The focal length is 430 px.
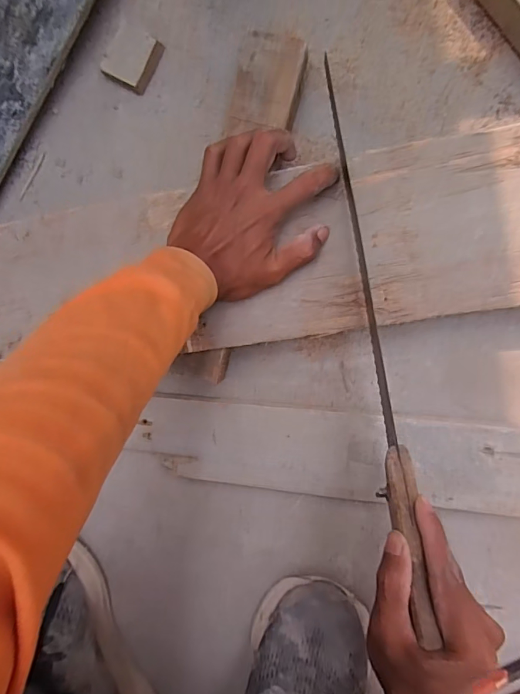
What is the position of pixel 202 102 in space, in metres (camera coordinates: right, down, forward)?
(-0.057, -0.240, 0.420)

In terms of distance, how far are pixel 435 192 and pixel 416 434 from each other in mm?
211

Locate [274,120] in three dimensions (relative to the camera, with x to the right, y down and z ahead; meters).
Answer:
(0.013, -0.199, 0.376)

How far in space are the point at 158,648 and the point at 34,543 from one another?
41.7 centimetres

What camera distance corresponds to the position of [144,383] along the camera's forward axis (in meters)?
0.23

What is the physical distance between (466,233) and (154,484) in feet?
1.25

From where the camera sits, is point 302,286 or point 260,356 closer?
point 302,286

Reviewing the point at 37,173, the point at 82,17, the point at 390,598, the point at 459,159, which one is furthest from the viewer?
the point at 37,173

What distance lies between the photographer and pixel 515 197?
0.35 meters

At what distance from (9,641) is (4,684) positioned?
1.4 centimetres

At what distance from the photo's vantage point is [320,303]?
0.38 meters

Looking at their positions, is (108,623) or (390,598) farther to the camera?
(108,623)

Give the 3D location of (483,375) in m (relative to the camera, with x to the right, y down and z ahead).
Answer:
(0.212, 0.027, 0.406)

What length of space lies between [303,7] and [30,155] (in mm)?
307

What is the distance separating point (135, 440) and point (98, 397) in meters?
0.26

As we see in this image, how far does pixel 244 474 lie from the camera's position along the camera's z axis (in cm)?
42.7

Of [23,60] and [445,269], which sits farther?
[23,60]

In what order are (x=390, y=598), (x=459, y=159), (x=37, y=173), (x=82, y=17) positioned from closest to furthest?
(x=390, y=598)
(x=459, y=159)
(x=82, y=17)
(x=37, y=173)

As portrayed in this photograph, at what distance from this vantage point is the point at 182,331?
286 millimetres

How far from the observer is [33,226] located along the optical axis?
0.40 meters

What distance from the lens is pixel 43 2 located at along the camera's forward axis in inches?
15.56

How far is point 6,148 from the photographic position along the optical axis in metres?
0.42

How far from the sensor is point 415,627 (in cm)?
28.1
